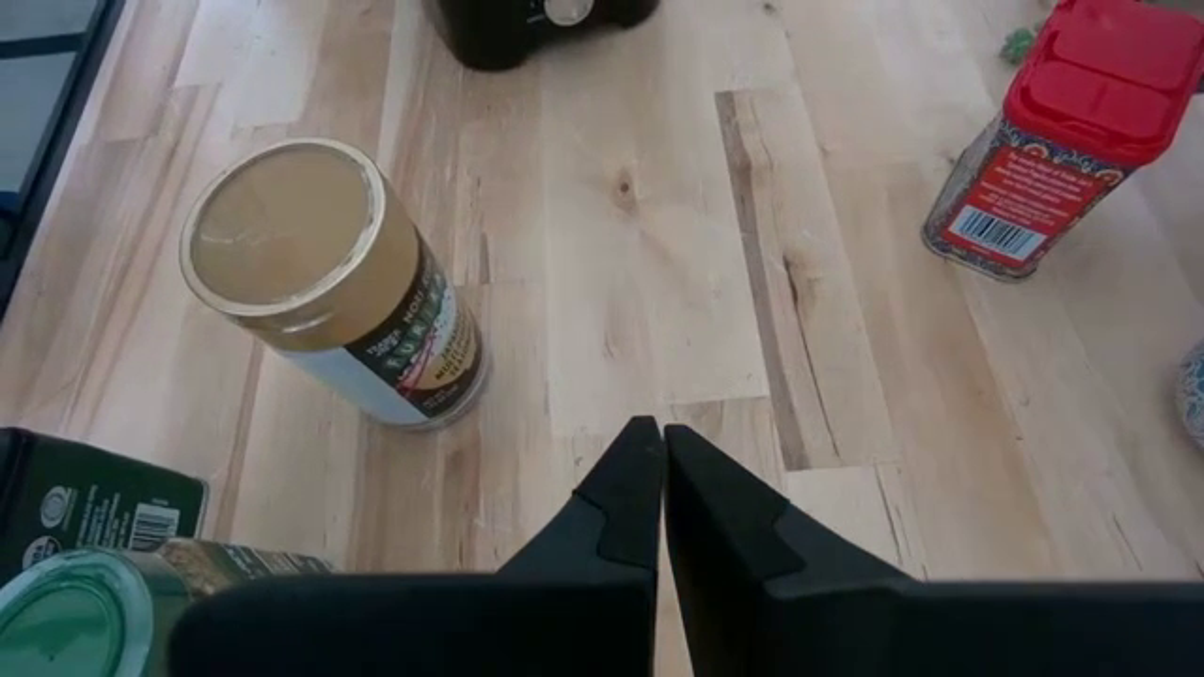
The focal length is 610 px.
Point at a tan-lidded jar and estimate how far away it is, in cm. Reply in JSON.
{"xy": [307, 262], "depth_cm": 16.5}
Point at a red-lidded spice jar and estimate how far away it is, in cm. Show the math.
Pixel: (1084, 125)
Edges: (1006, 98), (1127, 175)
Size in the image = √((1127 - 1006)² + (175 - 98)²) = 143 px
Actual size ≈ 4.4 cm
Depth = focal length × actual size / size in the image = 610 × 4.4 / 143 = 18.8 cm
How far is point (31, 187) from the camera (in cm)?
33.2
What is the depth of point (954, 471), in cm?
22.6
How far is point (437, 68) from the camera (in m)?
0.340
